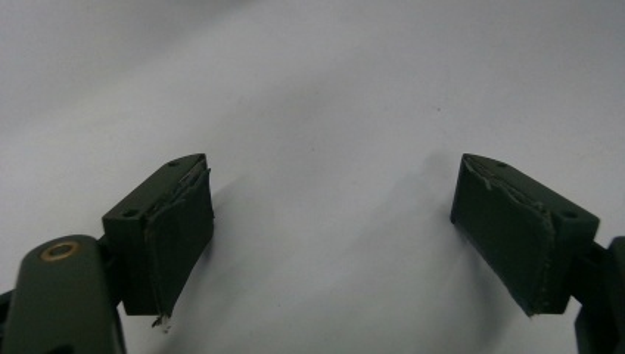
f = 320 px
- Let me know whether the point at 392,151 is farther from the camera than 80 mm.
- Yep.
- What distance separates the point at 532,136 from the camera? Answer in a sentence.
- That's 118 mm.
- The point at 468,84 or the point at 11,204: which one is nearer the camera? Tell me briefly.
- The point at 11,204, I think.
- How far away from the viewer does the point at 137,320 sit? Tell me briefly.
- Close to 87 mm.
